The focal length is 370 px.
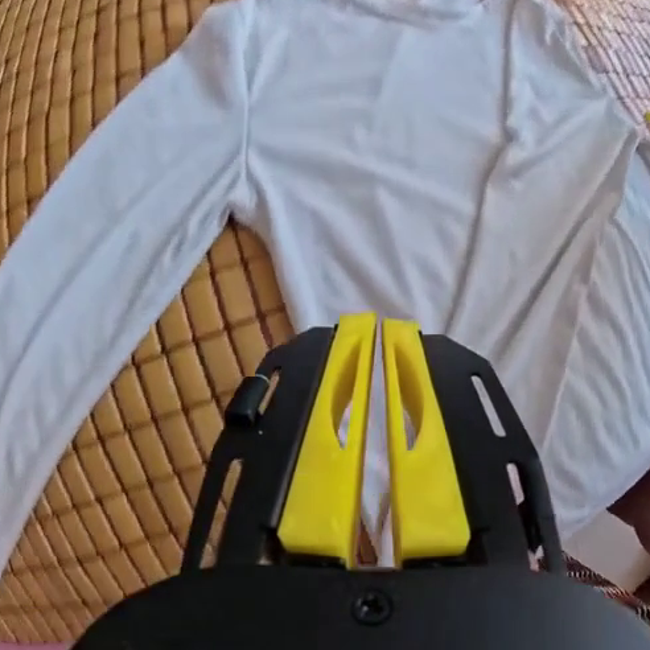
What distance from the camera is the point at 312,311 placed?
286 millimetres

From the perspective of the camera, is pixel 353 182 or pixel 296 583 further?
pixel 353 182

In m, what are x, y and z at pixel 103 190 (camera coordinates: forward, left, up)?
(0.286, 0.196, 0.112)

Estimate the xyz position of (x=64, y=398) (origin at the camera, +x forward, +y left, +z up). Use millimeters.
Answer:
(271, 220, -61)

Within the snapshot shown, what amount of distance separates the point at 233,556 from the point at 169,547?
28.7cm

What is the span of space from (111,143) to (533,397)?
44.3cm

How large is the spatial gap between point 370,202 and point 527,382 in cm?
20.9

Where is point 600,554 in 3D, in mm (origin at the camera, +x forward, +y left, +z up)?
(925, -927, -827)

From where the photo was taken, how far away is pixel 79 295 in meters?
0.279

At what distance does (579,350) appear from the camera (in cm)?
30.0

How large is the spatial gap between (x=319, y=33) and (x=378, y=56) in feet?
0.214

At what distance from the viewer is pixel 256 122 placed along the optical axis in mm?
296

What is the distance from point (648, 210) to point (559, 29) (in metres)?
0.276

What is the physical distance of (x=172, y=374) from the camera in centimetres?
28.3

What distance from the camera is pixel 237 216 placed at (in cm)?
29.0

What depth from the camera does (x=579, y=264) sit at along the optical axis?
0.301 m

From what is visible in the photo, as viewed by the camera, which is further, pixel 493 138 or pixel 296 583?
pixel 493 138

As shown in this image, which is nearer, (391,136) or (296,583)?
(296,583)

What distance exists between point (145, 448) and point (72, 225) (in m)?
0.197

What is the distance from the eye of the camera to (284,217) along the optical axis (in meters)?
0.288

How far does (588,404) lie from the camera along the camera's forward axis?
30.1cm
